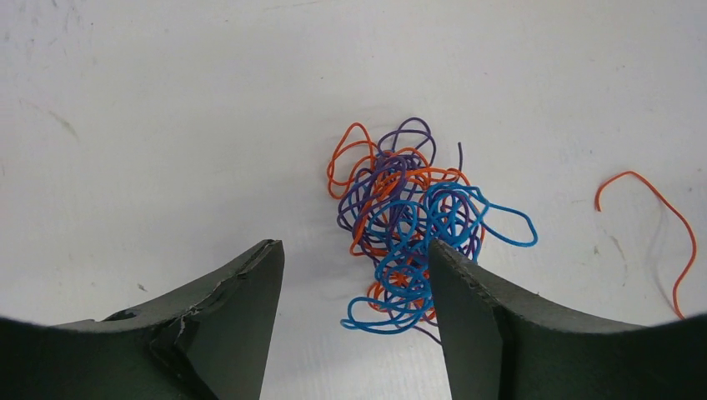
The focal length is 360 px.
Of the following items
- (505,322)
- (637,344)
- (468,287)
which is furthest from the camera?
(468,287)

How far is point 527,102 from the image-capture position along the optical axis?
0.261 meters

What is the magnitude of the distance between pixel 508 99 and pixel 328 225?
159 millimetres

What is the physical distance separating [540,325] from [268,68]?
247mm

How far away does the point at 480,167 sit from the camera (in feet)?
0.831

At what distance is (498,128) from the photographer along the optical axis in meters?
0.257

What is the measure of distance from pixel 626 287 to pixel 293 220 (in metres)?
0.236

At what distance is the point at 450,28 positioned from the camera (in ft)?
0.872

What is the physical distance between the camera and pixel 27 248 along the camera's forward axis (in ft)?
0.780

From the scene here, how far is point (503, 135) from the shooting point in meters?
0.257

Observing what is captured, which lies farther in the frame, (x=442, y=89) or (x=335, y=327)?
(x=442, y=89)

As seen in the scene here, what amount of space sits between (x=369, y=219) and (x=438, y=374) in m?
0.113

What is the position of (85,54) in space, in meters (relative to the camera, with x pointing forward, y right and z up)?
(0.255, -0.191, 0.108)

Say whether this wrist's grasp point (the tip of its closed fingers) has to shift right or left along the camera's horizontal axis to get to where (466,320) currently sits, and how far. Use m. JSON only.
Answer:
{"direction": "right", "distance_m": 0.032}

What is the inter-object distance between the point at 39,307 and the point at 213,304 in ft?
0.771

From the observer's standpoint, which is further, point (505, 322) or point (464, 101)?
point (464, 101)

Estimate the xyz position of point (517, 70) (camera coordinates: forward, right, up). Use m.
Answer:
(0.264, 0.120, 0.099)

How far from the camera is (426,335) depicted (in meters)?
0.239

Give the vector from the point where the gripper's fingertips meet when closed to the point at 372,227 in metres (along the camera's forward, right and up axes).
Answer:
(0.076, 0.012, 0.005)

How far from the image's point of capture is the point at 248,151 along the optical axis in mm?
250

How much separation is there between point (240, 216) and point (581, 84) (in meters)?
0.265

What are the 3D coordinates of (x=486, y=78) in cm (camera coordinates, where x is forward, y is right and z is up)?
(26.2, 9.6, 9.2)

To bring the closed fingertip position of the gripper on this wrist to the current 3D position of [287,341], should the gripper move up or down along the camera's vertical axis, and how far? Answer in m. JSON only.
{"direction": "down", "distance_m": 0.070}

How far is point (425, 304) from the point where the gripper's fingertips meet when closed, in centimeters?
9.9

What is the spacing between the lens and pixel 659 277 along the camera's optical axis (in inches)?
9.80

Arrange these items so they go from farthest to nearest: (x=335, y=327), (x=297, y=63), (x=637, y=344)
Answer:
(x=297, y=63) → (x=335, y=327) → (x=637, y=344)

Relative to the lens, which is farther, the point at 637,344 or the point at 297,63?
the point at 297,63
